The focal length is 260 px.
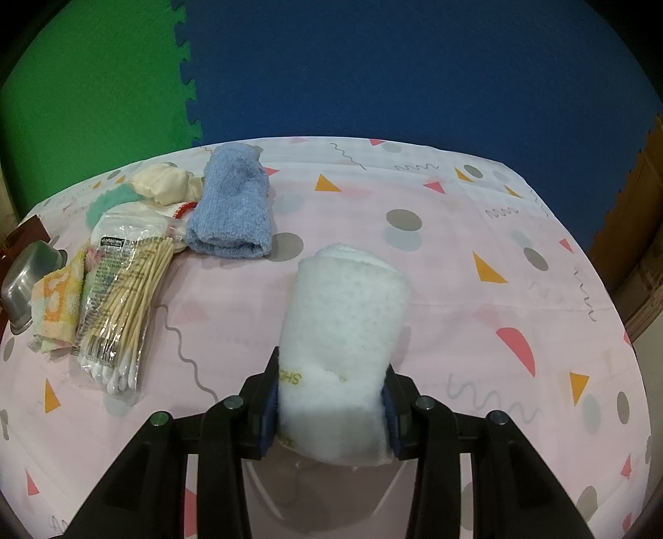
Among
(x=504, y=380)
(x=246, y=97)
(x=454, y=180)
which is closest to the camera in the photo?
(x=504, y=380)

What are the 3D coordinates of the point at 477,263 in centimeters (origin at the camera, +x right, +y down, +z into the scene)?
(11.7, -1.7, 17.4)

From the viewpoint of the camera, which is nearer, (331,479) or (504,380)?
(331,479)

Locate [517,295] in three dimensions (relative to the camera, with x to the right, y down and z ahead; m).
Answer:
(0.144, 0.007, 0.154)

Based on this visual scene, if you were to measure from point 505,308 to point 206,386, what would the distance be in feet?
0.634

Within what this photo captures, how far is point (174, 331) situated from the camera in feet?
0.433

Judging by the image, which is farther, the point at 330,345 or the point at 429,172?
the point at 429,172

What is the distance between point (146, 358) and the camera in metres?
0.119

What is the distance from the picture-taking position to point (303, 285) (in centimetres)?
9.9

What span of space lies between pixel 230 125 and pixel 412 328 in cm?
38.9

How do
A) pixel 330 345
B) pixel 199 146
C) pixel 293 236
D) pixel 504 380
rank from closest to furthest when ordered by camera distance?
pixel 330 345, pixel 504 380, pixel 293 236, pixel 199 146

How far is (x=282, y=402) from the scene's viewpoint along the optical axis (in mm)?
83

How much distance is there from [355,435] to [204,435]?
0.156 feet

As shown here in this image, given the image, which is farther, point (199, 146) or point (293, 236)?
point (199, 146)

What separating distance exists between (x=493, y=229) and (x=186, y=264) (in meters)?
0.273

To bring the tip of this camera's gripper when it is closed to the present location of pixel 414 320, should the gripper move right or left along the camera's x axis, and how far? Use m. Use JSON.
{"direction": "right", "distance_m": 0.050}

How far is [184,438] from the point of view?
0.061m

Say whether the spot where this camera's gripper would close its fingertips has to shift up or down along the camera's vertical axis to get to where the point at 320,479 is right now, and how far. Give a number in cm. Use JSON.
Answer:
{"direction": "down", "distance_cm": 4.7}

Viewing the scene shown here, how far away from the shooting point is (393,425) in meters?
0.069

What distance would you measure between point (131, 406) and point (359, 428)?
12.3 cm

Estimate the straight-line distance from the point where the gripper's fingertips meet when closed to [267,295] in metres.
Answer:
0.053

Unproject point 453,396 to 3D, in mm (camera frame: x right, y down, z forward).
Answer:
(65, 57, 111)

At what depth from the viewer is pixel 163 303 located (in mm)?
145

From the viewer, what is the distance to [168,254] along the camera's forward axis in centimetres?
14.4

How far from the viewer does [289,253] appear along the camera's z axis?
17.5 centimetres

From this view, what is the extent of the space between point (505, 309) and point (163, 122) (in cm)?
52.3

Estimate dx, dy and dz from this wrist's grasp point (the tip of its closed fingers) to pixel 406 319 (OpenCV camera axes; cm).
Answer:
(4.5, -1.7, 1.3)
